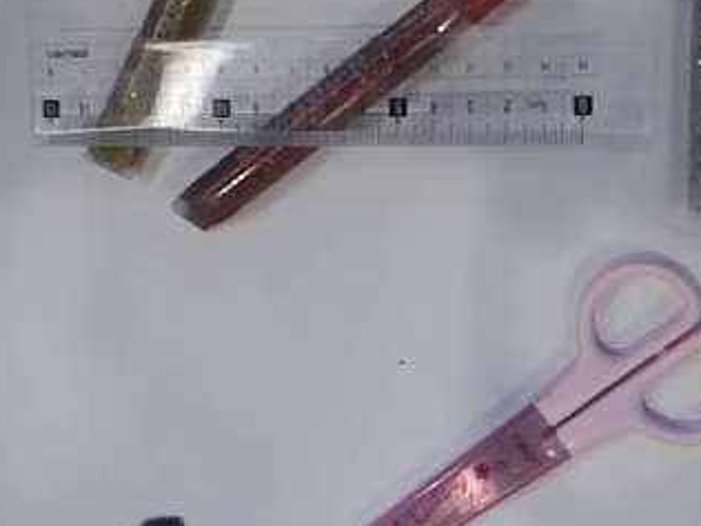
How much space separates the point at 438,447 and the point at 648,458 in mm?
59

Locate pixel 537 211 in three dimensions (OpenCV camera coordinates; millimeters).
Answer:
(52, -14, 301)

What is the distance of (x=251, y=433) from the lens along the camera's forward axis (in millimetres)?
321

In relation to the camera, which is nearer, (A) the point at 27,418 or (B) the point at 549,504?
(B) the point at 549,504

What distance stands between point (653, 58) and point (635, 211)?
0.042 m

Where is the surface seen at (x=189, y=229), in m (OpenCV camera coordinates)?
(-0.047, -0.010, 0.328)

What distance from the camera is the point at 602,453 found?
294mm

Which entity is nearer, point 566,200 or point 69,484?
point 566,200

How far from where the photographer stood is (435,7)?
0.977ft

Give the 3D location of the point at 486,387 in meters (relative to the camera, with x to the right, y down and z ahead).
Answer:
(0.038, 0.035, 0.303)

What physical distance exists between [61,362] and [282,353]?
0.069m

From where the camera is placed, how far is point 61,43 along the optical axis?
335mm

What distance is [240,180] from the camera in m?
0.313

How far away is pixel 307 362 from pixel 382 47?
92mm

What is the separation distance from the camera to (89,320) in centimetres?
33.6

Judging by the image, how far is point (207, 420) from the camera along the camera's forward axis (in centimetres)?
32.5

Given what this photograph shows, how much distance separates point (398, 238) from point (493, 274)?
2.9cm

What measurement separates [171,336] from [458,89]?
0.112 meters

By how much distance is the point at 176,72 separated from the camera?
0.317m

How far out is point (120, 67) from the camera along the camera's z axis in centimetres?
32.2
